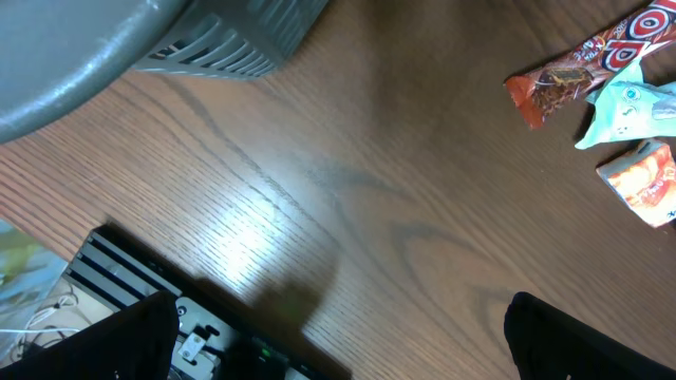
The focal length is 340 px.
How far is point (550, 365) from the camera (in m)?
0.08
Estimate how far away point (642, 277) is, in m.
0.35
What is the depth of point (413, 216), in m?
0.34
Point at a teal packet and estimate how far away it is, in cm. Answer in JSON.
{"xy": [635, 116], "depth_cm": 28.3}
